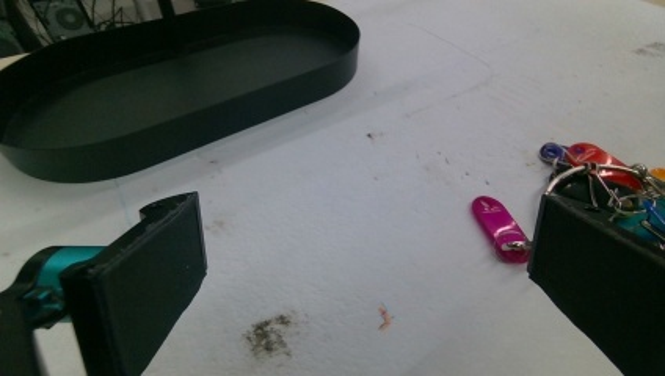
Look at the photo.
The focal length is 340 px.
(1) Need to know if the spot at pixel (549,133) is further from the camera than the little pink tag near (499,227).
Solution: yes
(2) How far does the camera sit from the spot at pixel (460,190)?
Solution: 0.223 m
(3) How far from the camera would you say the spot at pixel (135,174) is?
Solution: 0.227 m
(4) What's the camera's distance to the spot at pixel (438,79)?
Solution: 0.313 m
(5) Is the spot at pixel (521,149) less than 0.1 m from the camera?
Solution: no
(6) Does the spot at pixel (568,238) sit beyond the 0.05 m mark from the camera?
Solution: yes
